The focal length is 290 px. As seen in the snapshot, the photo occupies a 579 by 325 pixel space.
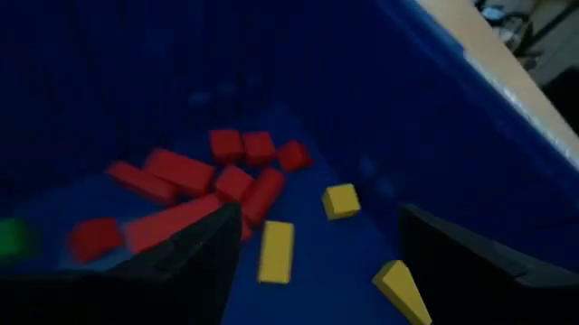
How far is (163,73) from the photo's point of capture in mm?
242

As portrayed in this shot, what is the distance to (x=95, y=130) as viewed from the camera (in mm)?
248

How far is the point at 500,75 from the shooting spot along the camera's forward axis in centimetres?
67.9

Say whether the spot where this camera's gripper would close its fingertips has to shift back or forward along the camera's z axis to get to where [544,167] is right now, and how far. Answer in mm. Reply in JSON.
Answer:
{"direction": "forward", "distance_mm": 71}

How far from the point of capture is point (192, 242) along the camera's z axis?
0.07 meters

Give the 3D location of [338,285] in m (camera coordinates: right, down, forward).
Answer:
(0.049, 0.127, 0.305)

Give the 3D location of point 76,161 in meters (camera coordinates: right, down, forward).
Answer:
(-0.197, -0.002, 0.265)

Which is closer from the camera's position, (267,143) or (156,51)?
(156,51)

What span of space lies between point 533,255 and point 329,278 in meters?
0.17

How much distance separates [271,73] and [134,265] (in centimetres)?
29.5

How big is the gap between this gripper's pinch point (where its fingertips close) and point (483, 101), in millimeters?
155

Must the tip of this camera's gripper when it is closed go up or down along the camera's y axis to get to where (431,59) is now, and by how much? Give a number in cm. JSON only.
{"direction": "up", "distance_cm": 9.4}

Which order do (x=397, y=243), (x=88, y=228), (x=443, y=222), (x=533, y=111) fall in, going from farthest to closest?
(x=533, y=111)
(x=397, y=243)
(x=88, y=228)
(x=443, y=222)

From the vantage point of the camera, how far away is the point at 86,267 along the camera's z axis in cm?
25.8

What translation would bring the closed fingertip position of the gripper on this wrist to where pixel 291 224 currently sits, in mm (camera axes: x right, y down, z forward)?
(-11, 45, 198)

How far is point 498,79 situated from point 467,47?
0.11 metres

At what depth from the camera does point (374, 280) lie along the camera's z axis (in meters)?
0.31

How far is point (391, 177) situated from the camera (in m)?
0.29

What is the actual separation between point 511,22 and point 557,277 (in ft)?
7.76

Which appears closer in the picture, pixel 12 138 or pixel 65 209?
pixel 12 138

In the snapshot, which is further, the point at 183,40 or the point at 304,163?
the point at 304,163

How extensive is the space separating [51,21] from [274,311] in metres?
0.28

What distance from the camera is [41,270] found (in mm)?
251

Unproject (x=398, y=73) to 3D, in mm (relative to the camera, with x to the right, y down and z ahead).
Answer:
(86, -73, 236)

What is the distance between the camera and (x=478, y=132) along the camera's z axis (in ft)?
0.67

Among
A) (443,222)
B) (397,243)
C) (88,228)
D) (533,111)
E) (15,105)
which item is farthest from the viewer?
(533,111)

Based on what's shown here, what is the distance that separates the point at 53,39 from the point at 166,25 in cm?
6.8
